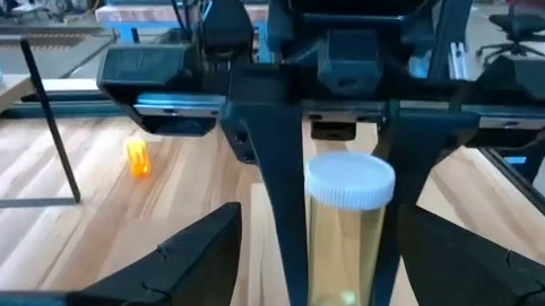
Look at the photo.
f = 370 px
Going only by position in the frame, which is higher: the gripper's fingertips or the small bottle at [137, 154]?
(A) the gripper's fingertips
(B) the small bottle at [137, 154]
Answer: (B)
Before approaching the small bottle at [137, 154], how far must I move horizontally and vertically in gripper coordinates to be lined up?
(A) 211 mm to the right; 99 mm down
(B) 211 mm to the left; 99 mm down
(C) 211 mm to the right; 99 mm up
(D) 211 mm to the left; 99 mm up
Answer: (B)
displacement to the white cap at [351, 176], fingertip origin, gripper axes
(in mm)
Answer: 7 mm to the right; 13 mm up; 5 mm forward.
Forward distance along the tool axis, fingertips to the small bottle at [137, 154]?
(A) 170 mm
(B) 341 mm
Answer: (B)
